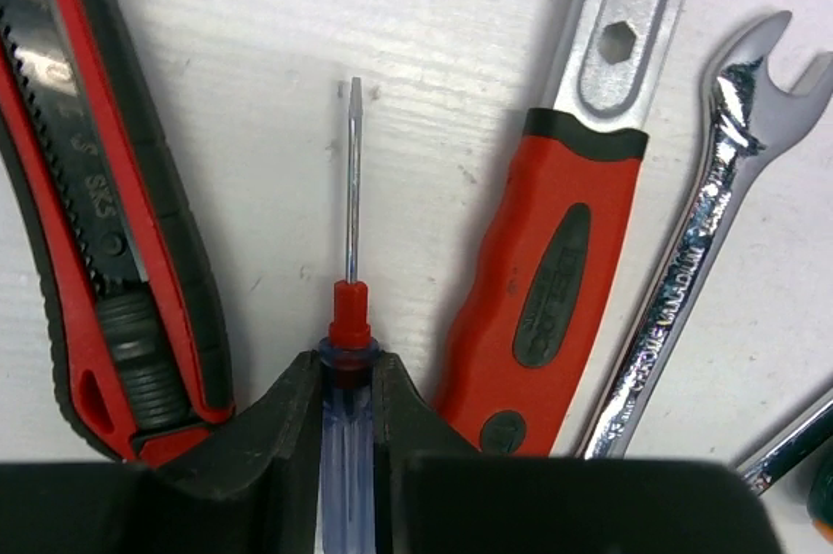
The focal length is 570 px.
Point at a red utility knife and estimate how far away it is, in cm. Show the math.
Location: (26, 15)
Edge pixels: (21, 209), (172, 159)
Apparent size = √((172 - 21)² + (209 - 159)²) = 159 px
Physical size ≈ 3.2 cm
Distance = focal length × physical size / apparent size = 570 × 3.2 / 159 = 11.5 cm
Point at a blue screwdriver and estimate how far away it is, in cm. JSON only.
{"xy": [347, 347], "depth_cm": 13.9}
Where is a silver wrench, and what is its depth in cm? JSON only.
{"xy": [756, 120], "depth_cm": 13.9}
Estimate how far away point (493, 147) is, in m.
0.14
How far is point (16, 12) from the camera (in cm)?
10.7
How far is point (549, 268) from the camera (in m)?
0.13
